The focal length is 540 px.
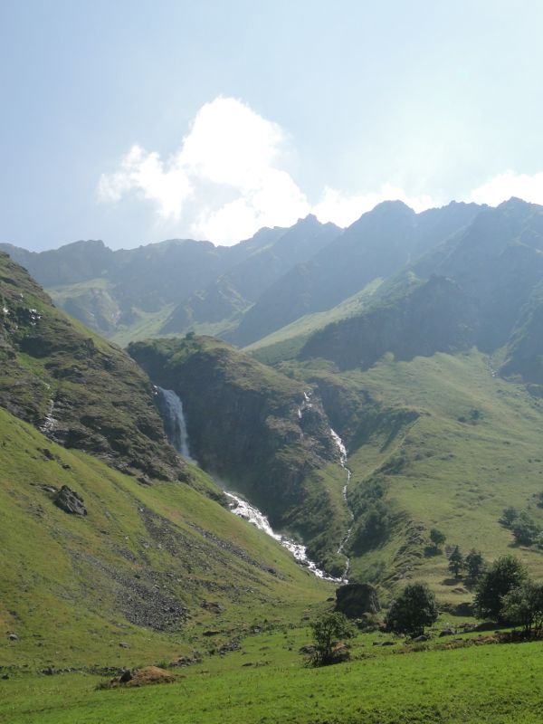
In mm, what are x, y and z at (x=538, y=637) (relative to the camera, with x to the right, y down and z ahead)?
(26371, 27175, 53125)

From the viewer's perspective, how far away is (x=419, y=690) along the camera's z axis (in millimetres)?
39000

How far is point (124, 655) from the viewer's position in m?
73.6

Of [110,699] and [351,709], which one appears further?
[110,699]

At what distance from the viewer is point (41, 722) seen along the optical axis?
143ft

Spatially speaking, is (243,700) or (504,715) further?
(243,700)

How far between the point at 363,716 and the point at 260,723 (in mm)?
7090

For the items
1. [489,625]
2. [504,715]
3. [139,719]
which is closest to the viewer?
[504,715]

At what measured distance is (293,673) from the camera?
52.3 metres

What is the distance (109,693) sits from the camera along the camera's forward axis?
51.2 meters

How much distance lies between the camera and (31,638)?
71.6m

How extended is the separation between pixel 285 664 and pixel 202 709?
24353 millimetres

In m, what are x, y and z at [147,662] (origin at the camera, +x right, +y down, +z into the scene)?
(-16.27, 39.50, 70.94)

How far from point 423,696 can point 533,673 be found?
27.8 ft

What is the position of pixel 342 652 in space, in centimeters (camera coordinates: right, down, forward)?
(783, 3197, 5938)

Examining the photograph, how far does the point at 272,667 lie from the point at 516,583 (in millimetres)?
37228

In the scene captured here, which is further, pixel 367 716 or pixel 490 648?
pixel 490 648

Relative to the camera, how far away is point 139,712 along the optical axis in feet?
142

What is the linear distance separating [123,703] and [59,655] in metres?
27.8

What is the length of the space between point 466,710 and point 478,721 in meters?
1.57

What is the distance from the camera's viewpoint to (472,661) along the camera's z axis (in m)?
45.2

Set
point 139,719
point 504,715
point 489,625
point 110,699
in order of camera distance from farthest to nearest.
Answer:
point 489,625, point 110,699, point 139,719, point 504,715

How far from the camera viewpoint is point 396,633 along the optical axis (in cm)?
7619
